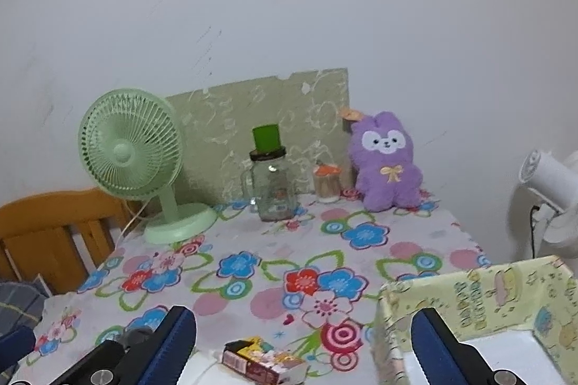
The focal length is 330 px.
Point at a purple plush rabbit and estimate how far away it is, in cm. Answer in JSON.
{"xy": [385, 163], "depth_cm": 61.2}
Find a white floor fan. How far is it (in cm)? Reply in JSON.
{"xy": [569, 202], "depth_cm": 56.2}
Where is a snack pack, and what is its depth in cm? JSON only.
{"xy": [266, 365], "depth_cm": 27.4}
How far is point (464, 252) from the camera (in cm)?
45.7
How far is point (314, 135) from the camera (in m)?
0.716
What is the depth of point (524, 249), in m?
0.836
